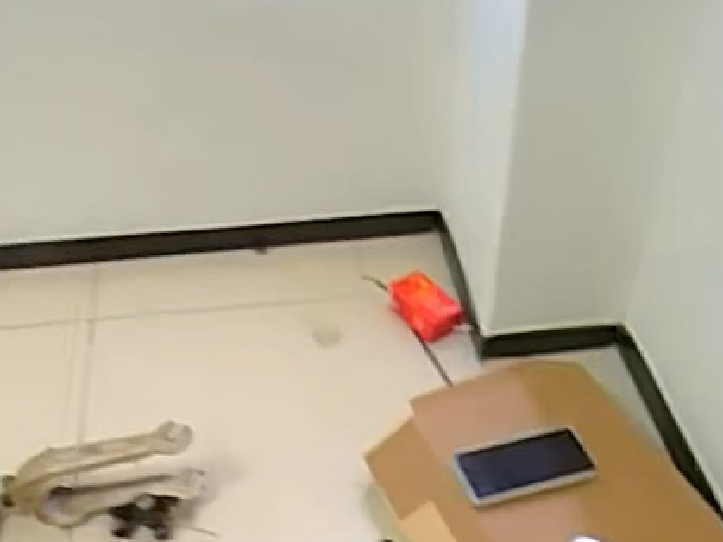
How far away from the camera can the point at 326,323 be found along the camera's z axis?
150.1cm

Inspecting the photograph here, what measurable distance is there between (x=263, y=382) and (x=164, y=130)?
432 mm

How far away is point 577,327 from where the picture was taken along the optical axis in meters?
1.430

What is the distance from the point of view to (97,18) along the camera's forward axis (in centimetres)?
133.5

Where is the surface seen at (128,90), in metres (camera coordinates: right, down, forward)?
(-0.348, -0.269, 1.419)

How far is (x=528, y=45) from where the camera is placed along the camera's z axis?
46.67 inches

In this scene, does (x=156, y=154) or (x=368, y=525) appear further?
(x=156, y=154)

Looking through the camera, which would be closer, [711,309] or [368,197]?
[711,309]

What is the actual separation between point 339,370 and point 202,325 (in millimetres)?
236

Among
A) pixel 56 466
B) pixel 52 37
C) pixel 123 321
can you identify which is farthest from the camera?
pixel 123 321

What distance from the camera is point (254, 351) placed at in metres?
1.440

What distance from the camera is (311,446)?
4.229 feet

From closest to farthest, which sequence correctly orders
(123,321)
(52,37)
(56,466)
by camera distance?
(56,466) < (52,37) < (123,321)

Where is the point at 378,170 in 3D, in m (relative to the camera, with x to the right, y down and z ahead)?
(0.028, -0.167, 1.595)

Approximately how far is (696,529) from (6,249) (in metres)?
1.104

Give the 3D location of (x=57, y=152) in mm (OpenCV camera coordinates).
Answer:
(-469, -182, 1463)

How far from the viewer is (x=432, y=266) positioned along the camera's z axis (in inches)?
65.19

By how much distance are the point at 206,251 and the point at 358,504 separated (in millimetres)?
576

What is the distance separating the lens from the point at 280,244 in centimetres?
163.3

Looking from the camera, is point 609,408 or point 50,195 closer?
point 609,408

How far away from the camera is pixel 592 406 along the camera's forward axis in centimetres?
122.6

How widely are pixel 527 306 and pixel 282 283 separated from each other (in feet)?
1.380

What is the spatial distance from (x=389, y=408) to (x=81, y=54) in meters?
0.669
